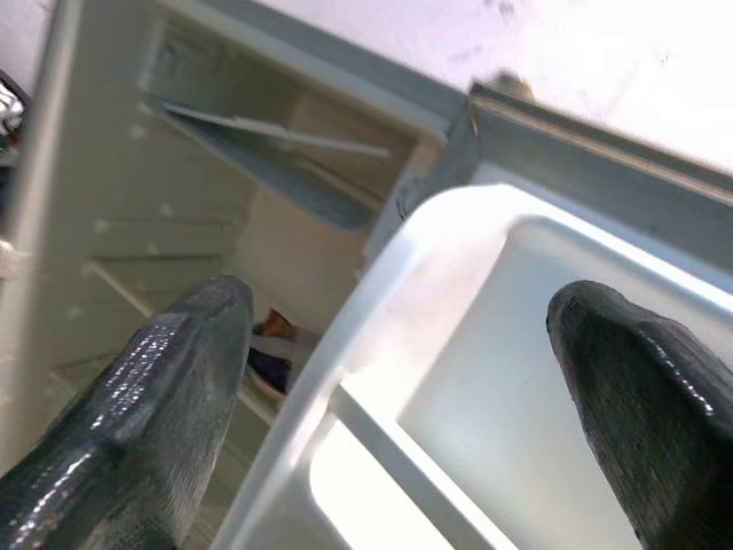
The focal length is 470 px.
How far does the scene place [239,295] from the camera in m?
0.092

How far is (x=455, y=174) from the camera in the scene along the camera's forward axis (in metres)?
0.242

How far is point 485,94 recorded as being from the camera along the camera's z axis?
227 mm

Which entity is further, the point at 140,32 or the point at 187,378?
the point at 140,32

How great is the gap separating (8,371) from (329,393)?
0.579m

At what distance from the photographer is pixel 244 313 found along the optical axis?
94mm

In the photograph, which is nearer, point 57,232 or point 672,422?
point 672,422

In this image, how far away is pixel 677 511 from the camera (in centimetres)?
6.5

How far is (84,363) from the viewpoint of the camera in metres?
0.653

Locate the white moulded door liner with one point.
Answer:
[480,379]

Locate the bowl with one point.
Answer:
(273,344)

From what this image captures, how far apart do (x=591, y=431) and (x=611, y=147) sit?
17.2 cm

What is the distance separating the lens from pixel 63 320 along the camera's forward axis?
1.940ft

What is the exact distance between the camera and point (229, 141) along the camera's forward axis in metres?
0.505

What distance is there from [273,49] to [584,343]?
0.339m

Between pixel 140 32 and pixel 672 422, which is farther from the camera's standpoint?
pixel 140 32

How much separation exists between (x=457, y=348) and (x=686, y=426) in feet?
0.517

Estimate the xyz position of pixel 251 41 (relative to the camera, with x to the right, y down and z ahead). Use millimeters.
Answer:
(-88, -180, 360)

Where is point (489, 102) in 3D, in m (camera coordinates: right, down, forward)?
(0.062, -0.082, 0.224)
